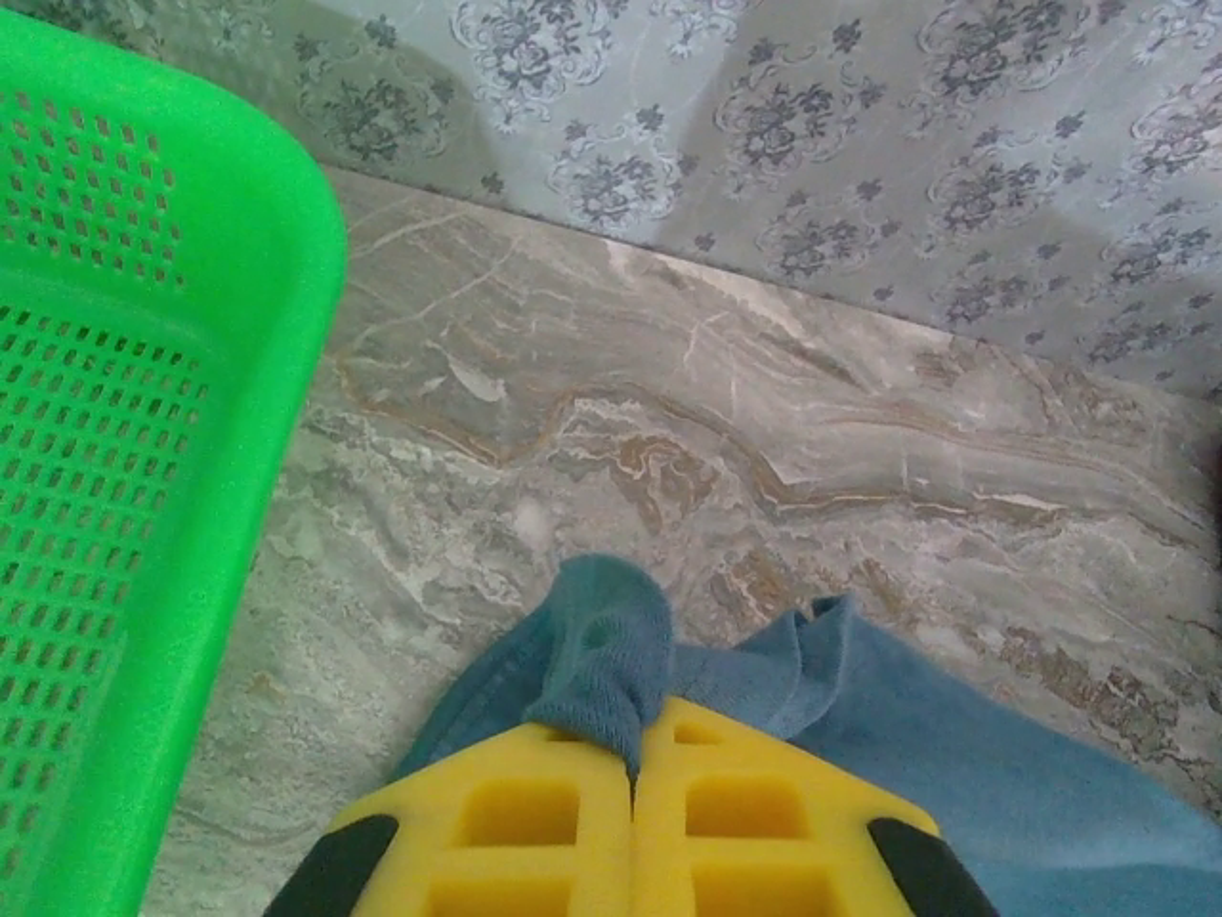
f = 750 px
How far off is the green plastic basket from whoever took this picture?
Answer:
about 27.7cm
